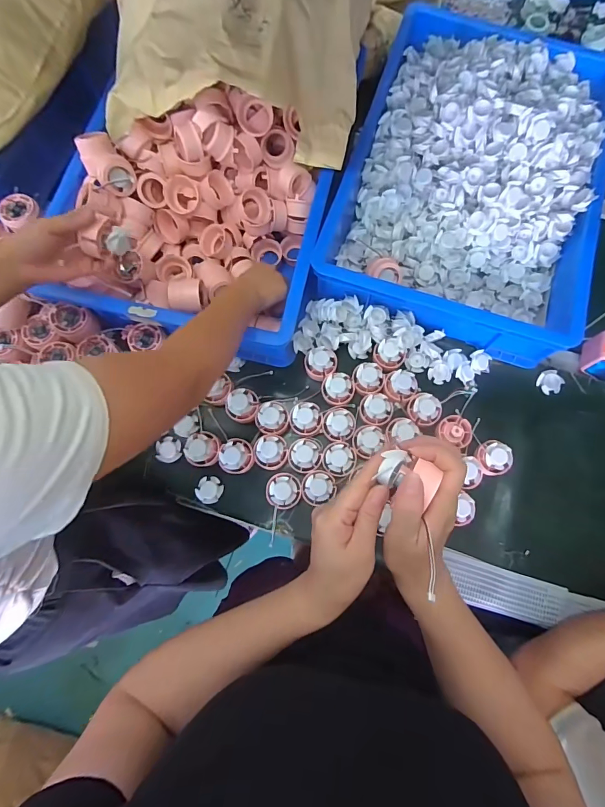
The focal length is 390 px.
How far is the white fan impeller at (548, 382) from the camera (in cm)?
67.3
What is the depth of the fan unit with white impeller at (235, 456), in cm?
60.8
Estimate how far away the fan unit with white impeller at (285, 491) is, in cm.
60.0
